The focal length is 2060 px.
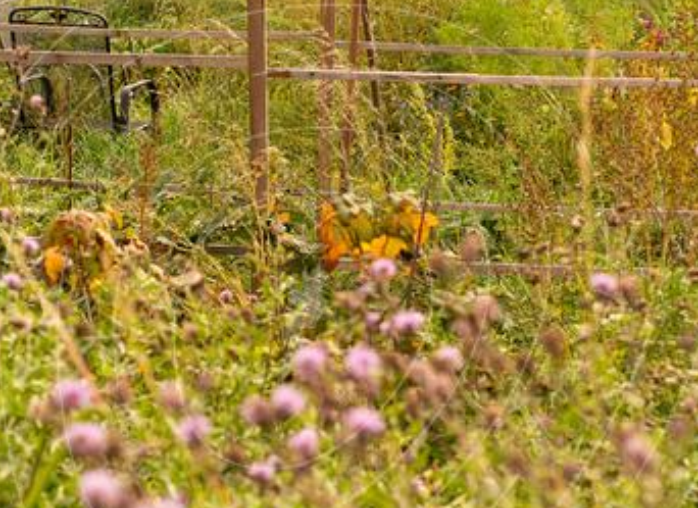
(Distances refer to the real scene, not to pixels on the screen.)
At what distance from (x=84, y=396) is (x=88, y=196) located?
2918mm

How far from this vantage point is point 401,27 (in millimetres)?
8359

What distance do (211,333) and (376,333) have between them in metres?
0.28

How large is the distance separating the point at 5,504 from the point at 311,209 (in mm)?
2545

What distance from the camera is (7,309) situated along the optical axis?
3052mm

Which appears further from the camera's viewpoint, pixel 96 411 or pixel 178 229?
pixel 178 229

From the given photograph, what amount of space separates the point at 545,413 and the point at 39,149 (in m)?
4.03

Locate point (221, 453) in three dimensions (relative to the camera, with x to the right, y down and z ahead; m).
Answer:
(-0.16, 0.25, 2.53)

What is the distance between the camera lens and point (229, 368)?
3.00m

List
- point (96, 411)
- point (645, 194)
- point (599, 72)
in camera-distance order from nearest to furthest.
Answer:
1. point (96, 411)
2. point (645, 194)
3. point (599, 72)

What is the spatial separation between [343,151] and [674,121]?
82 cm

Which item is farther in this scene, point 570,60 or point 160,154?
point 570,60

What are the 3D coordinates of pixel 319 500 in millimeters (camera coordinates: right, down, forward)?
(-30, 253, 2102)

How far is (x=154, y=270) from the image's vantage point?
10.9 ft

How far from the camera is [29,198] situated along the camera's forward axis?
214 inches

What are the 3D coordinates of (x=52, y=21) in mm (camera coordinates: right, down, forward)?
(-1322, -1033, 9216)

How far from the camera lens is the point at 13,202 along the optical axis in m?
4.11

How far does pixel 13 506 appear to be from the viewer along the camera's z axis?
2.38m

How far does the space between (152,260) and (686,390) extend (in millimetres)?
1637

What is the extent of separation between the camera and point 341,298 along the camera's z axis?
2.66 meters

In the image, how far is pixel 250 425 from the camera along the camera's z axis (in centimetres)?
260

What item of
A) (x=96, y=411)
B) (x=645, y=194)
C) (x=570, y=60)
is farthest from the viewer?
(x=570, y=60)

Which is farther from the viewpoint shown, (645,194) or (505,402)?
(645,194)
